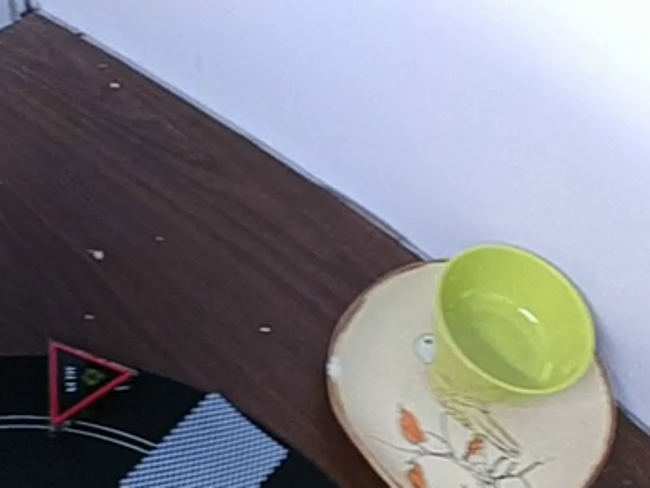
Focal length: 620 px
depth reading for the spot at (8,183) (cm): 47
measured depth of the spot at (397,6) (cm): 38
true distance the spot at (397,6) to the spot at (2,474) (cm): 38
